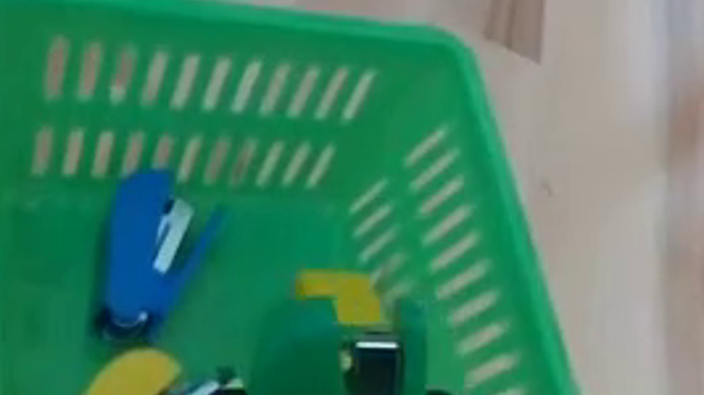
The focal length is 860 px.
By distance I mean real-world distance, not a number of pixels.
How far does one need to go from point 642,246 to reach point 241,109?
148 mm

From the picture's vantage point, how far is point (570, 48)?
12.50 inches

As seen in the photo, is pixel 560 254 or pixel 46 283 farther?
pixel 560 254

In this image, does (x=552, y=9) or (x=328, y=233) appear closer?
(x=328, y=233)

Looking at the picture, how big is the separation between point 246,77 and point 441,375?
0.260 feet

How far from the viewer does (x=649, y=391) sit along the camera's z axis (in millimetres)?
253

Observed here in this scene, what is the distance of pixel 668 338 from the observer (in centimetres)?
26.6

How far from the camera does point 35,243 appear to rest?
0.632 ft

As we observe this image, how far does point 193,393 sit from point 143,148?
0.060 metres

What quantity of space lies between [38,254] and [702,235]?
0.215 meters

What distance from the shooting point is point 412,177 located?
0.207 metres

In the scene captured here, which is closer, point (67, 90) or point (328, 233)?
point (67, 90)

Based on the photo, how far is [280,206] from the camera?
8.73 inches

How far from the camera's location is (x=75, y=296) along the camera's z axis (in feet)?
0.622

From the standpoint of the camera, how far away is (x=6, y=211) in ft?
0.625

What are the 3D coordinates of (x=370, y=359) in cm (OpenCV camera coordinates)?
(0.2, 1.9, 9.7)

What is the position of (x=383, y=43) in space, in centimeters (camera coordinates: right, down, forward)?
(0.6, -3.4, 19.6)

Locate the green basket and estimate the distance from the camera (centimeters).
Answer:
(425,190), 20.3 centimeters
